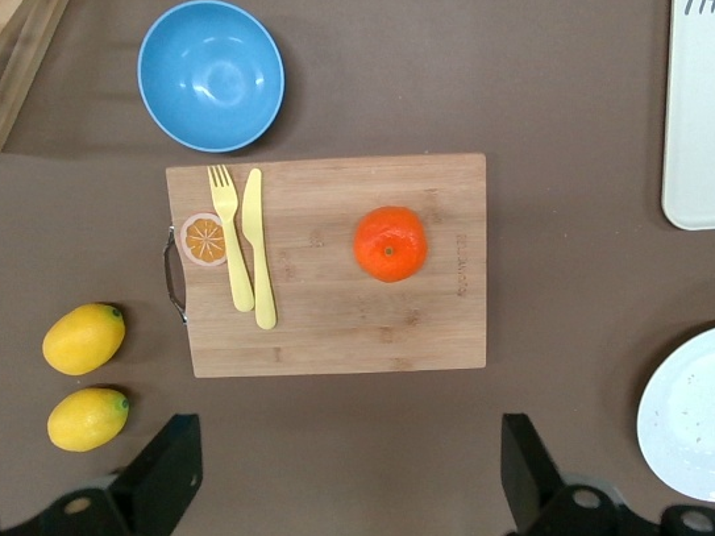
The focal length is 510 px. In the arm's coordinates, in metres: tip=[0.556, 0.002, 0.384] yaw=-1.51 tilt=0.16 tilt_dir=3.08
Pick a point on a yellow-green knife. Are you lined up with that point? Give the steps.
Yellow-green knife: at (253, 207)
Where the gripper would land: (381, 204)
Error right in the image ≈ -0.132 m
Error up in the image ≈ -0.002 m
Image right, in the arm's axes = (cos(yaw), sin(yaw)) = (cos(-1.51), sin(-1.51)) = (0.061, -0.998)
Image up, in the arm's axes = (-sin(yaw), cos(yaw)) = (0.998, 0.061)
Move = error right · image right + error up · image up = -0.132 · (0.061, -0.998) + (-0.002) · (0.998, 0.061) = (-0.010, 0.132) m
New position = tip + move = (0.556, 0.002) + (-0.010, 0.132) = (0.546, 0.134) m
Distance to move = √((-0.010)² + 0.132²) = 0.132 m
Lined up (within 0.02 m)? 0.132 ≥ 0.02, so no
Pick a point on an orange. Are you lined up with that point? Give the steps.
Orange: at (390, 242)
Where the gripper would land: (381, 204)
Error right in the image ≈ 0.009 m
Error up in the image ≈ -0.028 m
Image right, in the arm's axes = (cos(yaw), sin(yaw)) = (cos(-1.51), sin(-1.51)) = (0.061, -0.998)
Image up, in the arm's axes = (-sin(yaw), cos(yaw)) = (0.998, 0.061)
Move = error right · image right + error up · image up = 0.009 · (0.061, -0.998) + (-0.028) · (0.998, 0.061) = (-0.027, -0.011) m
New position = tip + move = (0.556, 0.002) + (-0.027, -0.011) = (0.529, -0.009) m
Distance to move = √((-0.027)² + (-0.011)²) = 0.029 m
Lined up (within 0.02 m)? 0.029 ≥ 0.02, so no
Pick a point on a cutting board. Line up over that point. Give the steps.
Cutting board: at (346, 321)
Where the gripper would land: (381, 204)
Error right in the image ≈ -0.041 m
Error up in the image ≈ -0.132 m
Image right, in the arm's axes = (cos(yaw), sin(yaw)) = (cos(-1.51), sin(-1.51)) = (0.061, -0.998)
Image up, in the arm's axes = (-sin(yaw), cos(yaw)) = (0.998, 0.061)
Move = error right · image right + error up · image up = -0.041 · (0.061, -0.998) + (-0.132) · (0.998, 0.061) = (-0.134, 0.033) m
New position = tip + move = (0.556, 0.002) + (-0.134, 0.033) = (0.422, 0.035) m
Distance to move = √((-0.134)² + 0.033²) = 0.138 m
Lined up already (within 0.02 m)? 0.138 ≥ 0.02, so no
